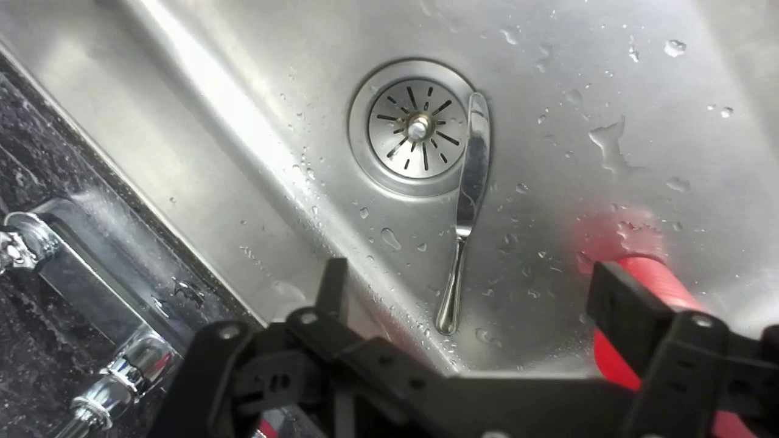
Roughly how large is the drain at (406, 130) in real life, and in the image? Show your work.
Actual size ≈ 10.9 cm
Edge pixels: (398, 192), (417, 60)
Apparent size = √((417 - 398)² + (192 - 60)²) = 133 px
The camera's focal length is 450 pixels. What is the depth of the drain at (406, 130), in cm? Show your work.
Depth = focal length · actual size / apparent size = 450 · 10.9 / 133 = 36.9 cm
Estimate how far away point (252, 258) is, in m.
0.330
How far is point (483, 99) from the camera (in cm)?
33.3
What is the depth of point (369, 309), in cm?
41.1
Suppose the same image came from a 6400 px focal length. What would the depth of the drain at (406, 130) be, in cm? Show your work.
Depth = focal length · actual size / apparent size = 6400 · 10.9 / 133 = 524.5 cm
